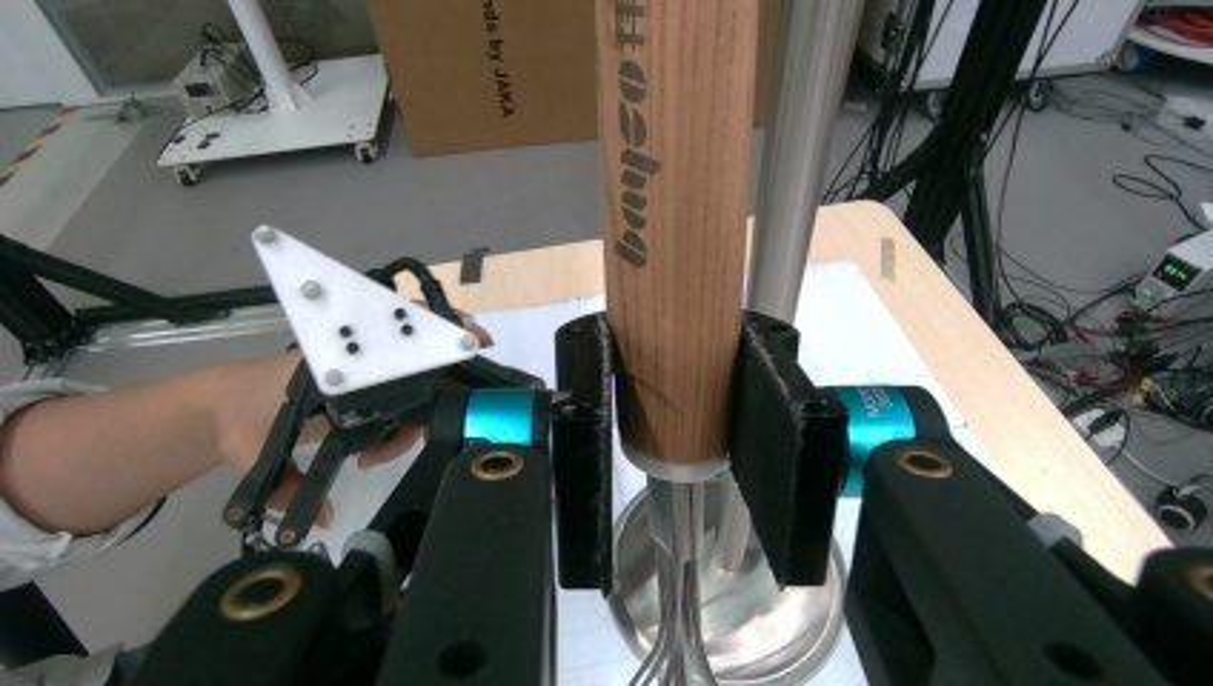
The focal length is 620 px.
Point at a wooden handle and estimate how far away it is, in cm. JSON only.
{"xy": [676, 44], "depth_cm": 8.1}
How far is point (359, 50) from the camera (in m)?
2.472
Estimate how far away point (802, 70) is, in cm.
16.4
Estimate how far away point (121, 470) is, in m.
0.356
